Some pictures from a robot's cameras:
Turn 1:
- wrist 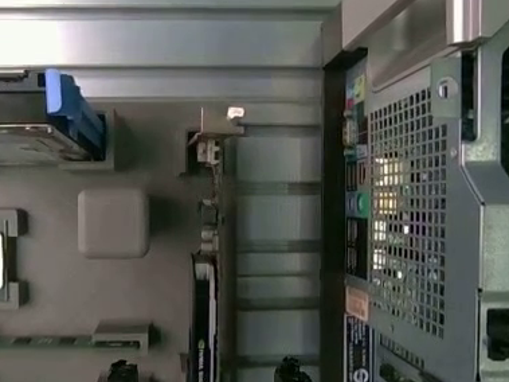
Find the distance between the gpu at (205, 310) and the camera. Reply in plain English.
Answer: Judging by eye, the gpu at (205, 310) is 279mm from the camera.
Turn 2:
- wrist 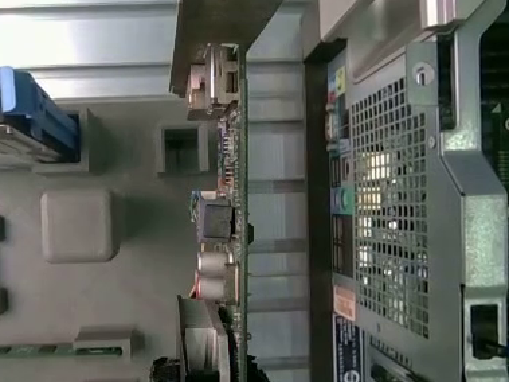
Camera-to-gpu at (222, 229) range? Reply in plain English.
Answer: The depth at the gpu at (222, 229) is 134mm.
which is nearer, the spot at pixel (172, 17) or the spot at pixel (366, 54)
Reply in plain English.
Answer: Between the spot at pixel (172, 17) and the spot at pixel (366, 54), the lens is nearest to the spot at pixel (366, 54).
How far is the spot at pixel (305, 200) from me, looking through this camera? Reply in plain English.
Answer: The depth at the spot at pixel (305, 200) is 363mm.
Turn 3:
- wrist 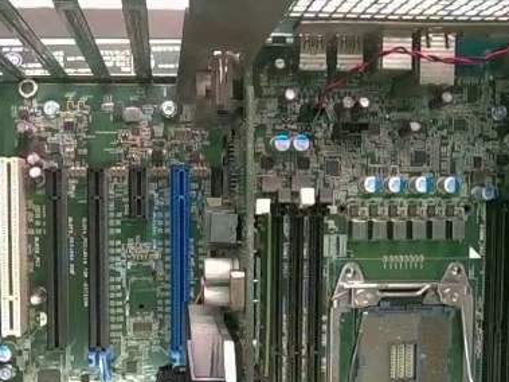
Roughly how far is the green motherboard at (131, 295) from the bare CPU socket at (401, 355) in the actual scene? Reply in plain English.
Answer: The estimated distance from the bare CPU socket at (401, 355) to the green motherboard at (131, 295) is 144mm.
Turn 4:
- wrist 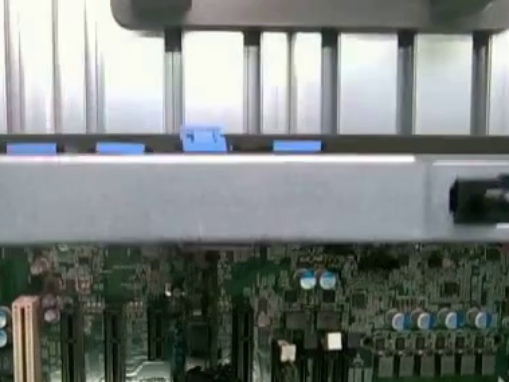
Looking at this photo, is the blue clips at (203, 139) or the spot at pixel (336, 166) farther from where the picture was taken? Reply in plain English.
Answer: For the blue clips at (203, 139) versus the spot at pixel (336, 166), the deeper object is the blue clips at (203, 139).
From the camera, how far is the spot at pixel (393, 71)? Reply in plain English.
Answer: The spot at pixel (393, 71) has a depth from the camera of 286mm.
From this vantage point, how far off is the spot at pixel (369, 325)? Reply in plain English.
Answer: From where the picture was taken, the spot at pixel (369, 325) is about 266mm away.
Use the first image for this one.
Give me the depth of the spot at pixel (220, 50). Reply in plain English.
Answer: Seen from the camera, the spot at pixel (220, 50) lies at a depth of 367mm.
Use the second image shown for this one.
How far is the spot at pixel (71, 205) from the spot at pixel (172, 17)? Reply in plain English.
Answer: The segment joining the spot at pixel (71, 205) and the spot at pixel (172, 17) has a length of 197mm.
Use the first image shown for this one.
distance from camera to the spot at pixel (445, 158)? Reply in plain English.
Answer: The camera's distance to the spot at pixel (445, 158) comes out to 240mm.
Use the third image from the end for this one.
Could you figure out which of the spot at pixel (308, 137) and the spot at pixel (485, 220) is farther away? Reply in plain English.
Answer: Of the spot at pixel (308, 137) and the spot at pixel (485, 220), the more remote from the camera is the spot at pixel (308, 137).
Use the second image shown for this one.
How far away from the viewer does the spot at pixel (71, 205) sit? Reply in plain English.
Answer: The distance between the lens and the spot at pixel (71, 205) is 198mm.
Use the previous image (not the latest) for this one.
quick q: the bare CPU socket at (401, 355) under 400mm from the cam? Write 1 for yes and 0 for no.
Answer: 1
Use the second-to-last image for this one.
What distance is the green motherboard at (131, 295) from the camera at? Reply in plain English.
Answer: The picture puts the green motherboard at (131, 295) at a depth of 259mm.
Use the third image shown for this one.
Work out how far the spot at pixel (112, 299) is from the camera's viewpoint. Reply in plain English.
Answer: The camera is separated from the spot at pixel (112, 299) by 257mm.
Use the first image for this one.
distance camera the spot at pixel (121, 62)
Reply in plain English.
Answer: The spot at pixel (121, 62) lies at roughly 356mm from the camera.
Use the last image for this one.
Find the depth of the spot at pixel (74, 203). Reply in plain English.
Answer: Along the camera's viewing axis, the spot at pixel (74, 203) is 96mm out.
